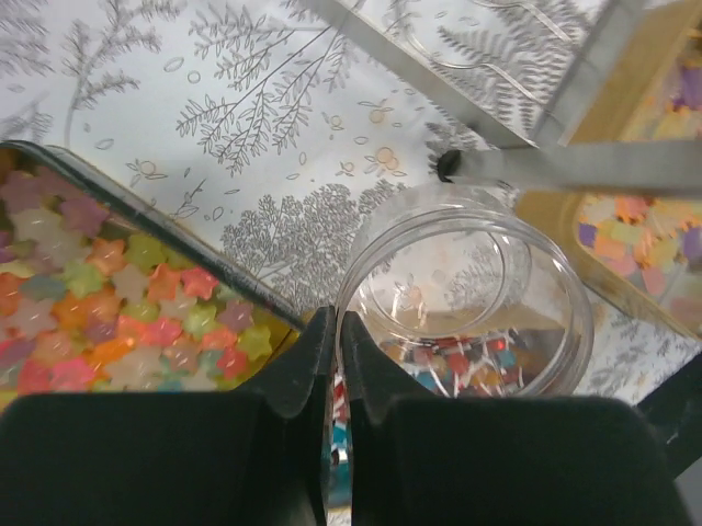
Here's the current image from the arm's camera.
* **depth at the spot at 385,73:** 10.2 in
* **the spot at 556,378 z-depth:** 6.5 in
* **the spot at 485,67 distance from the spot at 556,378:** 8.2 in
